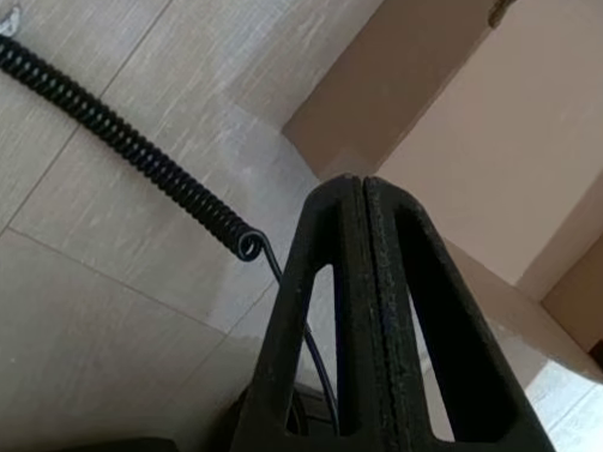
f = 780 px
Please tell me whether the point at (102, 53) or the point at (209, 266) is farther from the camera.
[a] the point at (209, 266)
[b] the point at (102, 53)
a
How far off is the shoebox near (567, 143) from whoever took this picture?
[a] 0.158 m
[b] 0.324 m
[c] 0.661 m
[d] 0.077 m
c
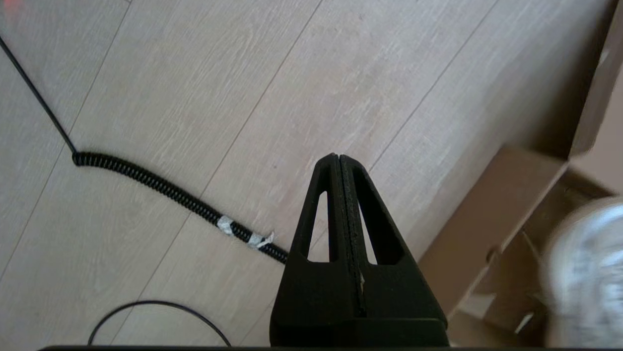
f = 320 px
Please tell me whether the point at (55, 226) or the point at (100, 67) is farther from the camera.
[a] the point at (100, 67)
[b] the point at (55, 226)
b
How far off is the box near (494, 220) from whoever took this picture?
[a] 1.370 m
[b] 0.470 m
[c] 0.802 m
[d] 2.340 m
b
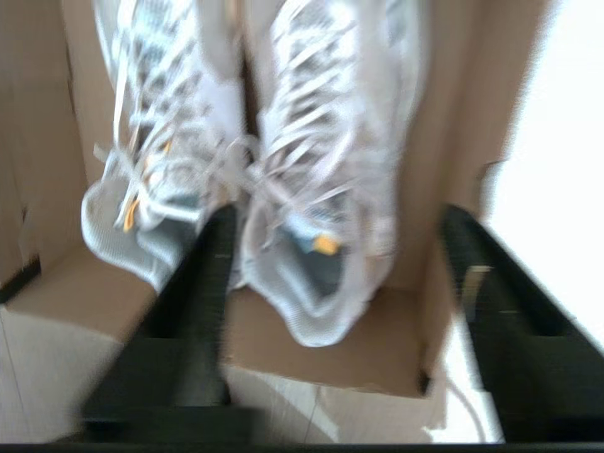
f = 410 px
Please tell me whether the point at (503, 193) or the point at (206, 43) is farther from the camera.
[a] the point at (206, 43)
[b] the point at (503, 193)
b
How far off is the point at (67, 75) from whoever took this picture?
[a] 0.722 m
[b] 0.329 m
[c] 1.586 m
b
